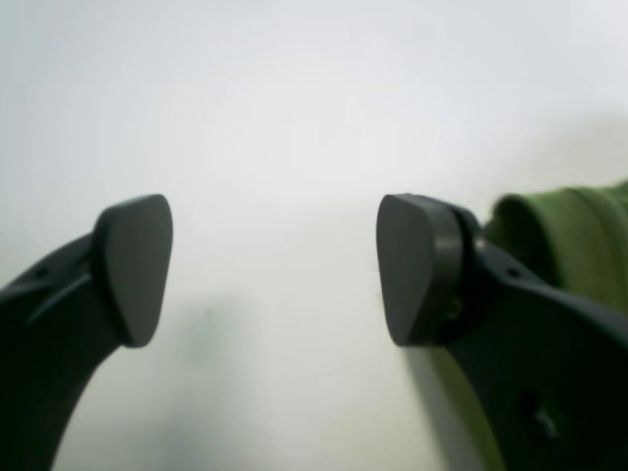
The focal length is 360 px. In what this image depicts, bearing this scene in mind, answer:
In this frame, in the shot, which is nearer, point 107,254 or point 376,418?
point 107,254

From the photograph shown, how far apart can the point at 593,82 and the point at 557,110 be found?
0.088ft

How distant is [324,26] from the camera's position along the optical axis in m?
0.256

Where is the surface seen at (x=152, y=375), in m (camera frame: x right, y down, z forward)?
(-0.099, 0.085, 0.208)

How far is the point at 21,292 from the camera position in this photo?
59 millimetres

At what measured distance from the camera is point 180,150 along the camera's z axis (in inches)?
9.74

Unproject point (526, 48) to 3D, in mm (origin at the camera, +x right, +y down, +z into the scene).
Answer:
(129, -114, 228)

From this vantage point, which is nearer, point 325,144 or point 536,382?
point 536,382

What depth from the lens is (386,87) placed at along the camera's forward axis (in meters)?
0.235

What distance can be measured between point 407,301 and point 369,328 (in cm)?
11.7

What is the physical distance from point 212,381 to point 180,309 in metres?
0.048

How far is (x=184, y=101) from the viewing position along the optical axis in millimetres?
258

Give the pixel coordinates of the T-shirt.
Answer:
[598, 242]

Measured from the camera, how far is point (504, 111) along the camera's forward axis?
22.0 cm

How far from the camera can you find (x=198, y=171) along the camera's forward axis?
241mm

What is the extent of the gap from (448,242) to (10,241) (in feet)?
1.029

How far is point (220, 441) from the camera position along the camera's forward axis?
0.193 meters
